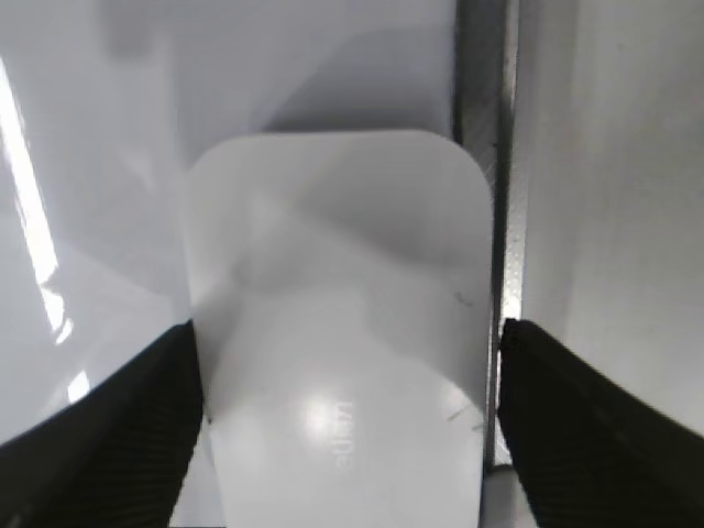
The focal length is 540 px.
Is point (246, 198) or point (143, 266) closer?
point (246, 198)

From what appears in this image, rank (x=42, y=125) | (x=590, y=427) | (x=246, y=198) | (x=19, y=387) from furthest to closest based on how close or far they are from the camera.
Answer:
(x=19, y=387) > (x=42, y=125) > (x=246, y=198) > (x=590, y=427)

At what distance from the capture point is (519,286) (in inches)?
5.78

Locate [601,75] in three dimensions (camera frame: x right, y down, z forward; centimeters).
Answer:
(5.8, -4.0, 12.8)

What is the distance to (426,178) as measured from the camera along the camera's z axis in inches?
4.21

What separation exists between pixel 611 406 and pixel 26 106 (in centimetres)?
13.9

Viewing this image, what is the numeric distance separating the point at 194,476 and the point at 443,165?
0.428 feet

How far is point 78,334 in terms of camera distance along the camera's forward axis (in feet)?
0.507

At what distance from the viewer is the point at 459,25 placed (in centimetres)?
12.0

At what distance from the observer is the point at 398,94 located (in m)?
0.126

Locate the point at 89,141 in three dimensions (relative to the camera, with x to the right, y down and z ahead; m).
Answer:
(-0.065, -0.025, 0.133)

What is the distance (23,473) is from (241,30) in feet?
0.313

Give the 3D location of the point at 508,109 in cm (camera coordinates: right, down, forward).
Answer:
(3.6, -3.1, 12.6)

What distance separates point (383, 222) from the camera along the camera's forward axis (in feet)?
0.356

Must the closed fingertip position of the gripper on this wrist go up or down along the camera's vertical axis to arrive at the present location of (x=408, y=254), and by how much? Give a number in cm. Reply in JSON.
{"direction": "up", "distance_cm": 2.3}

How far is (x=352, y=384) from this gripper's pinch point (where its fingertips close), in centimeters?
0.6

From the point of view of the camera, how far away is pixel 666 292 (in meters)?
0.151

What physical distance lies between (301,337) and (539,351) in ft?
0.156

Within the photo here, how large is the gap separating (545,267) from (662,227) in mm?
31

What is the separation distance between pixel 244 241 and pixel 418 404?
52mm

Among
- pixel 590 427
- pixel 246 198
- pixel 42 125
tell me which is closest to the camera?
pixel 590 427

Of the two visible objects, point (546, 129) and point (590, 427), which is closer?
point (590, 427)

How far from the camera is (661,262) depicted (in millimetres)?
148

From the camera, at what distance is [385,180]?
0.107 metres

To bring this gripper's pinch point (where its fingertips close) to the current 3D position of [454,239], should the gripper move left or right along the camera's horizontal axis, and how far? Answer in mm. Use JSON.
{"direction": "right", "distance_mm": 21}

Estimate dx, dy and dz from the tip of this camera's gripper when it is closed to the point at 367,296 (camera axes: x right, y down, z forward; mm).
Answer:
(4, -15, -9)
